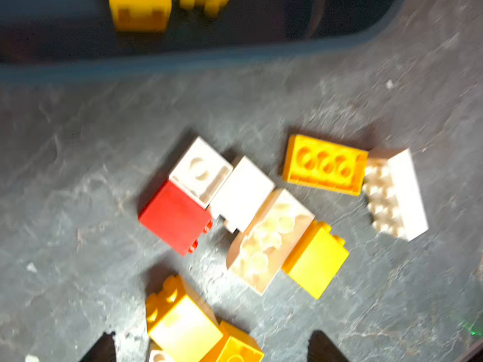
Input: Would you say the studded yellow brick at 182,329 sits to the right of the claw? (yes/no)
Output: No
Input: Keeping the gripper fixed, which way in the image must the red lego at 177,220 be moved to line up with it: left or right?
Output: Right
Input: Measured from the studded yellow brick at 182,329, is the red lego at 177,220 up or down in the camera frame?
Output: Up
